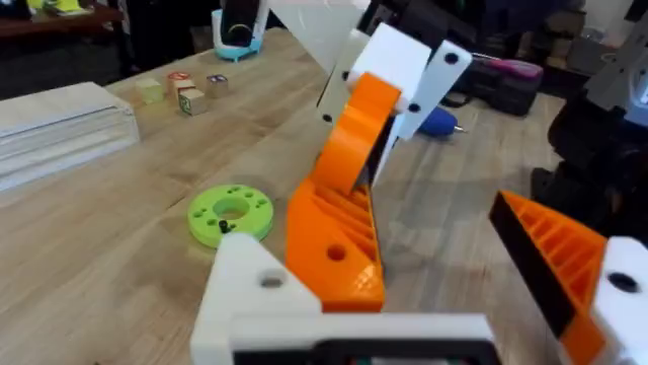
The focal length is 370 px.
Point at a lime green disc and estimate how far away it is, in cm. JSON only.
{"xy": [230, 208], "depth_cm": 41.4}
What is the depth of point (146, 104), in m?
0.602
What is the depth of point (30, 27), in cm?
118.3
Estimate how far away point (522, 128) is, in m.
0.684
